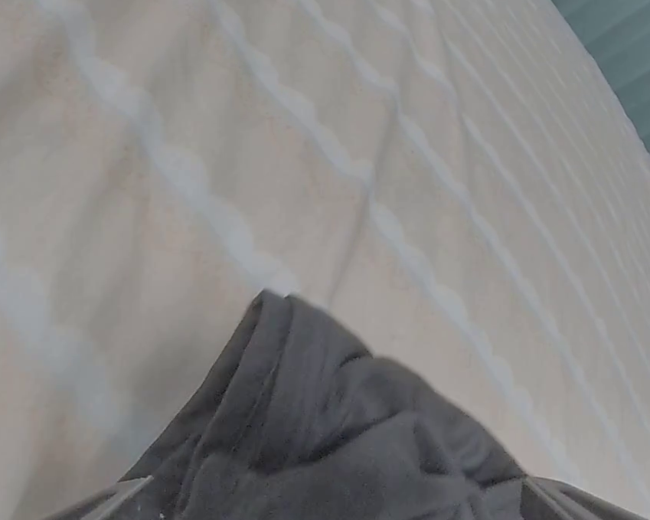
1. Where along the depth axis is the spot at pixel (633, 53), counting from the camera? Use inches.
roughly 41.1 inches
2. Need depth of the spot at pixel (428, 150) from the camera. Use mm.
roughly 253 millimetres
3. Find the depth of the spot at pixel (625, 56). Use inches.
roughly 42.0 inches
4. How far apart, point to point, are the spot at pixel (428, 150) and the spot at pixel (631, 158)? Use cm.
roughly 76.2 centimetres
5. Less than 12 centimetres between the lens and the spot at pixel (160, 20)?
no
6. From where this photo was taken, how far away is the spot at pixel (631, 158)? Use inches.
roughly 28.1 inches
